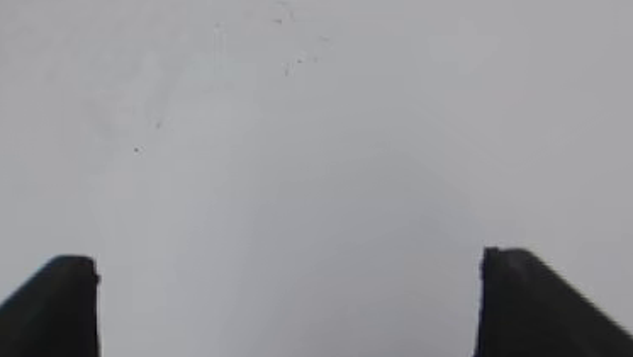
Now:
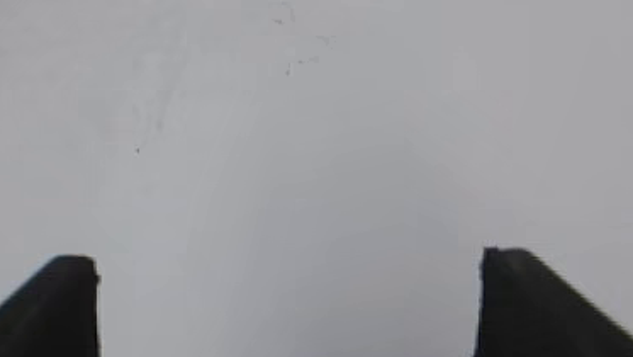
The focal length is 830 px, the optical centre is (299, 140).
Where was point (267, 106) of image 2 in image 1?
[266, 106]
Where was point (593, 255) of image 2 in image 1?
[592, 257]
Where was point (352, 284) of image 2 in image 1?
[351, 285]
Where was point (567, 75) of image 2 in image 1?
[567, 76]
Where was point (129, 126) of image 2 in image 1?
[129, 126]
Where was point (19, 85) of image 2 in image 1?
[18, 85]
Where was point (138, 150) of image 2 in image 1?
[137, 150]
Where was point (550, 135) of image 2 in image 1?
[550, 136]
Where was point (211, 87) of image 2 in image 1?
[210, 87]
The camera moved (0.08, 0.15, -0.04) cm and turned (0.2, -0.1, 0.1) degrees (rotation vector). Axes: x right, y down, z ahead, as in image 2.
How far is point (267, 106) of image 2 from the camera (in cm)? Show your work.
Same point in image 1: (266, 106)
Lens distortion: small
Corrected for the turn = (266, 106) rotated by (-0.2, 0.1, -0.1) degrees = (267, 109)
Shift in y = 109 - 106 = 3 px, too small to triangulate
Depth by eye ≈ 43.8 cm
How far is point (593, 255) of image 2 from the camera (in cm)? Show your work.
Same point in image 1: (592, 257)
Lens distortion: small
Corrected for the turn = (592, 257) rotated by (-0.2, 0.1, -0.1) degrees = (594, 260)
Shift in y = 260 - 255 = 5 px, too small to triangulate
Depth by eye ≈ 39.0 cm
